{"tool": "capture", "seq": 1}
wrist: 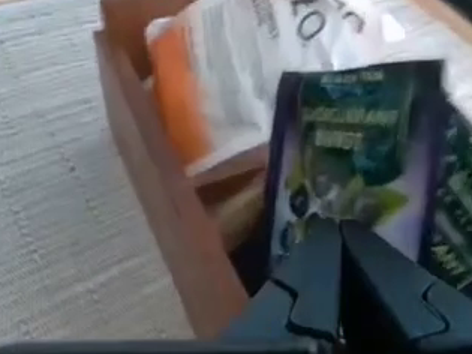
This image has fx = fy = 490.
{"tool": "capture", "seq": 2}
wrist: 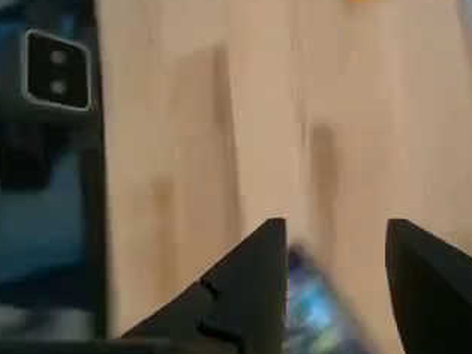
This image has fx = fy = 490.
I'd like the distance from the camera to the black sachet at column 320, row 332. 23.5 centimetres
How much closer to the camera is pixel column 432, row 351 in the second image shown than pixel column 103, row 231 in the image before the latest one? 11.2 centimetres
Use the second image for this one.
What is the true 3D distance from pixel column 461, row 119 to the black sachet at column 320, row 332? 12.1 centimetres
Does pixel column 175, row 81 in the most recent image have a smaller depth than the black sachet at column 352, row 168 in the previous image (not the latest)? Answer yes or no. no
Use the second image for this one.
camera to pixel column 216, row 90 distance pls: 27.8 centimetres
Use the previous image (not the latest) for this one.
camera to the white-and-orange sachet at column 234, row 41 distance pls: 16.1 centimetres
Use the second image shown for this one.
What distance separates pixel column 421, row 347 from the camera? 8.2 centimetres
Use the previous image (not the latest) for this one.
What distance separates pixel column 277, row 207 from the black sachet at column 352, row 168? 2.8 centimetres
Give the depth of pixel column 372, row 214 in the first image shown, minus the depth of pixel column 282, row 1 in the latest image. -15.1 centimetres
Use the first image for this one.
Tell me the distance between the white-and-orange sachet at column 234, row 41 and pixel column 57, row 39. 14.1 centimetres
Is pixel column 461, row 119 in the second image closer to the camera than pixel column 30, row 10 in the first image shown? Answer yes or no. yes
